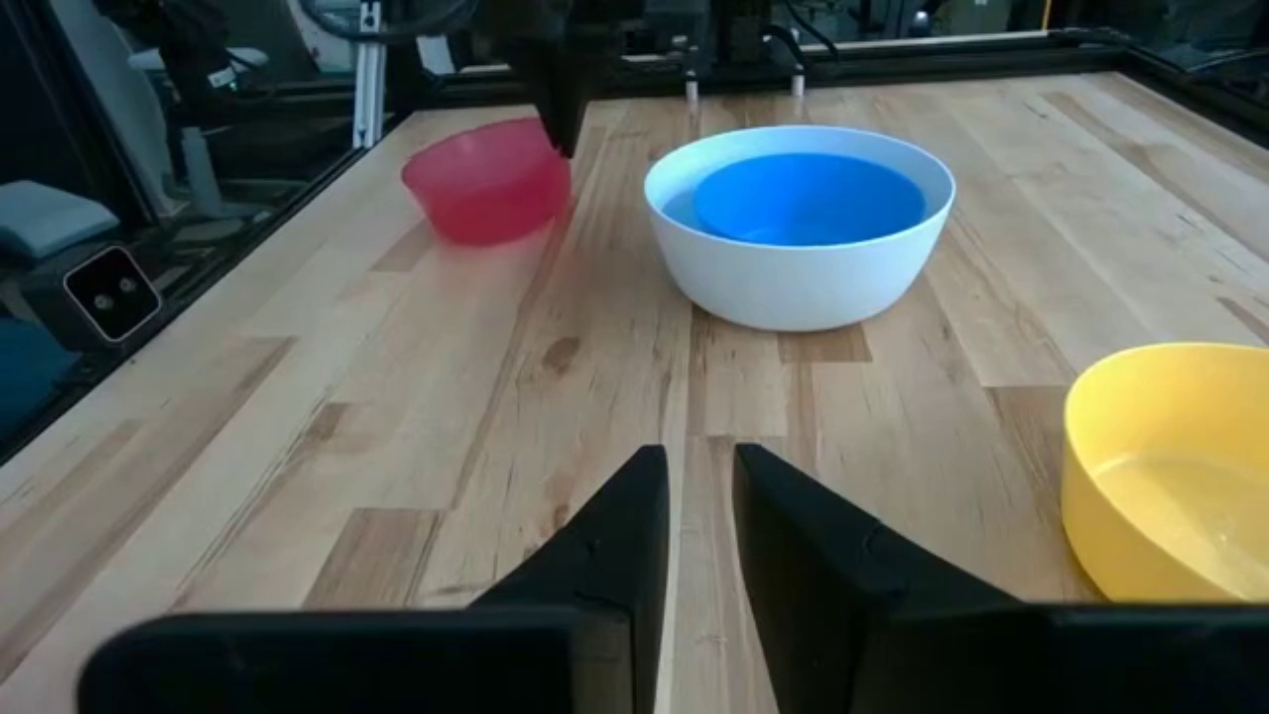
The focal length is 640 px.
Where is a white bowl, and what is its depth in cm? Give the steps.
Position in the image: (796, 288)
Edges: (655, 228), (942, 228)
Apparent size = 942 − 655 = 287 px
Physical size ≈ 13.8 cm
Depth = focal length × physical size / apparent size = 640 × 13.8 / 287 = 30.8 cm
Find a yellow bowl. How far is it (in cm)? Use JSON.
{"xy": [1164, 473], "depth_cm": 24.2}
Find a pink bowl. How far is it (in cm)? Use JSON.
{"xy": [486, 195], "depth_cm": 41.7}
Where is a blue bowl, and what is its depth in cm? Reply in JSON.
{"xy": [782, 199], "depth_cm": 40.2}
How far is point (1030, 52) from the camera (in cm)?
66.4
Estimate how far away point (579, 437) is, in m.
0.288
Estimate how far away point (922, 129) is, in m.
0.556
